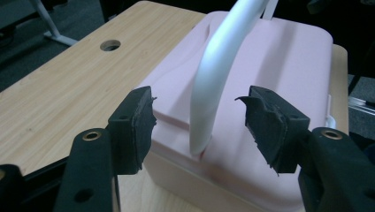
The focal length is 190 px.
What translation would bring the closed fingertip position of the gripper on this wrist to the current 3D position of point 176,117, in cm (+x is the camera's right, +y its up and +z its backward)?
(-1.4, -1.4, -5.8)

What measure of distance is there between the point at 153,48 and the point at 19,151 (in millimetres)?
323

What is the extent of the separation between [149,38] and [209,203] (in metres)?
0.417

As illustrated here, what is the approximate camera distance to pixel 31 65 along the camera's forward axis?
1.467m

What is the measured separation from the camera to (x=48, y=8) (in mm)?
1982

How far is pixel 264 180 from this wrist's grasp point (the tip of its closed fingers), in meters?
0.080

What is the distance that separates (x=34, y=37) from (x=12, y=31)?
0.581 ft

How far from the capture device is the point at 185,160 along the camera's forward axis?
5.89 inches

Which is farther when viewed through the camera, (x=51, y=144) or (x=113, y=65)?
(x=113, y=65)

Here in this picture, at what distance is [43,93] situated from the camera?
1.225 ft

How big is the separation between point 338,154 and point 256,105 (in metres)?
0.043

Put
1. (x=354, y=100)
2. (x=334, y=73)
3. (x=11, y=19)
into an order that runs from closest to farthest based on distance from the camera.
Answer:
(x=334, y=73) < (x=354, y=100) < (x=11, y=19)

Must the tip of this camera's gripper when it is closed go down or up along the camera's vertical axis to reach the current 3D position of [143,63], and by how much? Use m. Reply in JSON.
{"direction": "up", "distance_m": 0.092}

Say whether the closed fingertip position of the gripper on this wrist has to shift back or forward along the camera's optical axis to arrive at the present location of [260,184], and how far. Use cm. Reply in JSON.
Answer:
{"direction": "forward", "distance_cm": 2.5}

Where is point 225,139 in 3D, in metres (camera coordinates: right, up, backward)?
(0.030, -0.027, -0.155)

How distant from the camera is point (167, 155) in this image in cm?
15.5

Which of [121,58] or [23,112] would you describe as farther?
[121,58]

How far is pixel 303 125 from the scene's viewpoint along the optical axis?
7.7cm

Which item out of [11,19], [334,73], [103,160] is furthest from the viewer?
[11,19]

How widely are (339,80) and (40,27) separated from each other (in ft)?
7.604

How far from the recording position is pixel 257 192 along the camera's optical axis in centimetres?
13.2

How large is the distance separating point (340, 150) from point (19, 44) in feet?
7.346

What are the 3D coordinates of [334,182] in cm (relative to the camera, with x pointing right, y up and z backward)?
(4.2, -2.2, -5.4)

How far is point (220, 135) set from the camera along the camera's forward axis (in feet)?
0.518

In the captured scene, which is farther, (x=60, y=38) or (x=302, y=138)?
(x=60, y=38)

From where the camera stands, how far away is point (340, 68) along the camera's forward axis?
41.0cm

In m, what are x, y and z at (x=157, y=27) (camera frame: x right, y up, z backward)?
(-0.081, 0.214, -0.522)
